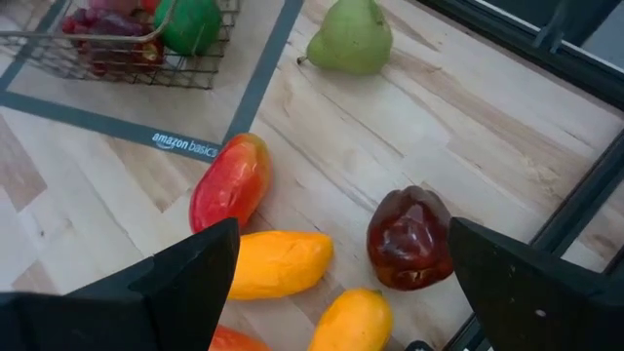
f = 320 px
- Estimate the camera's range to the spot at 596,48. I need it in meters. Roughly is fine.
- 1.21 meters from the camera.
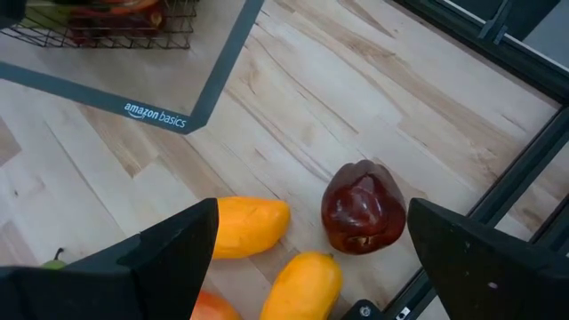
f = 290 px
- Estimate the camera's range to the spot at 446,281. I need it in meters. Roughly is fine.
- 0.09 meters from the camera.
